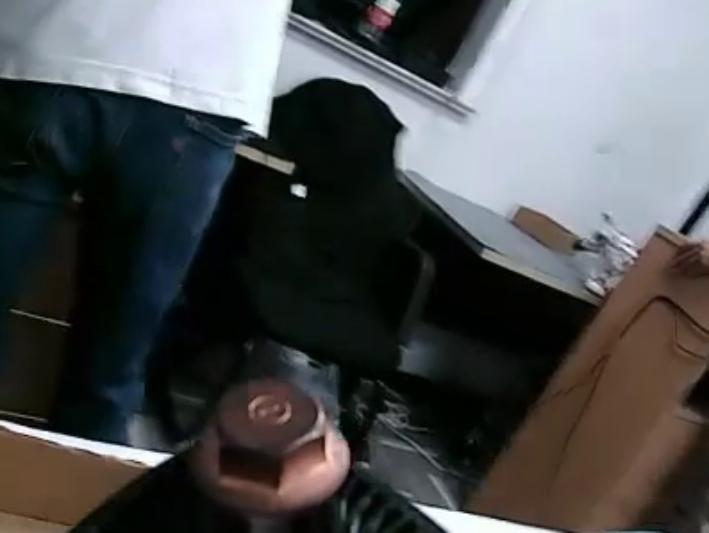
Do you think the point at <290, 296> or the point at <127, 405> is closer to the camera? The point at <127, 405>.
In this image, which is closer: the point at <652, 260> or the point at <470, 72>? The point at <652, 260>.
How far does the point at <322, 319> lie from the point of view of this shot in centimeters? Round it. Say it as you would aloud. One hundred ninety-one centimetres.
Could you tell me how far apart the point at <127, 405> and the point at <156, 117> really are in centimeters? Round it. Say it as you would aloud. Forty-five centimetres.
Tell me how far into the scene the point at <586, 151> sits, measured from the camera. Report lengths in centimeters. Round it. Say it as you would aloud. Two hundred sixty-three centimetres.
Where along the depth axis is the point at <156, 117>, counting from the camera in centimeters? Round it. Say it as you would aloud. Eighty-four centimetres.
